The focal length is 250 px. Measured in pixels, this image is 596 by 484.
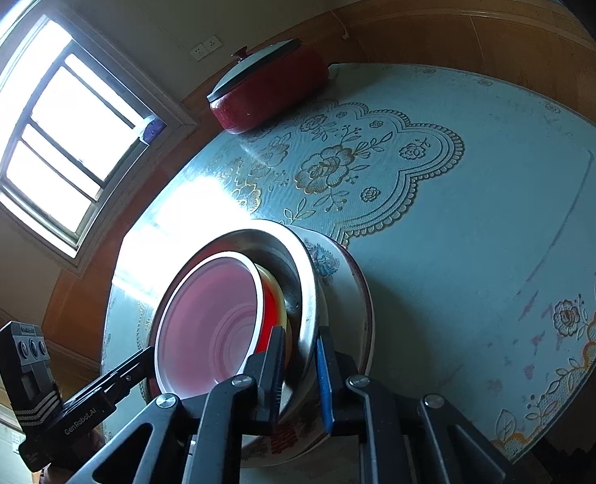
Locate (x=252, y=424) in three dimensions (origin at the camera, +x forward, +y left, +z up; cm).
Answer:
(5.8, 1.4, -5.4)

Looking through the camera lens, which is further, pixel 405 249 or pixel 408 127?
pixel 408 127

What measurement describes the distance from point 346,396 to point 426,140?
0.934 ft

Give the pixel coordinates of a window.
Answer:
[62, 127]

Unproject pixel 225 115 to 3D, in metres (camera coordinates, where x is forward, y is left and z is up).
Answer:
(0.544, 0.178, 0.322)

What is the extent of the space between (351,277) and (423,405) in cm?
9.8

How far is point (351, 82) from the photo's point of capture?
0.471 metres

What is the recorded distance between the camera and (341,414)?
0.061 m

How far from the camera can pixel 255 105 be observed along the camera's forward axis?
505mm

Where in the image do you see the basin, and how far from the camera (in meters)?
(352, 304), 0.141 meters

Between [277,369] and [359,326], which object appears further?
[359,326]

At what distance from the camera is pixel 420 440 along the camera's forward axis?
1.92 inches

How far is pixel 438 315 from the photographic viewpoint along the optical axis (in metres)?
0.147

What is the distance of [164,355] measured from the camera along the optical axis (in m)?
0.158

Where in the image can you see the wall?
(267, 19)

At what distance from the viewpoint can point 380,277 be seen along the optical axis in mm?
190

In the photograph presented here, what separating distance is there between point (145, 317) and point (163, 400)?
39.5 cm

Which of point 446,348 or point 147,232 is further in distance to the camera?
point 147,232

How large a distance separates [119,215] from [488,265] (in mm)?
1733

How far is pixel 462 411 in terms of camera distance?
10.0cm
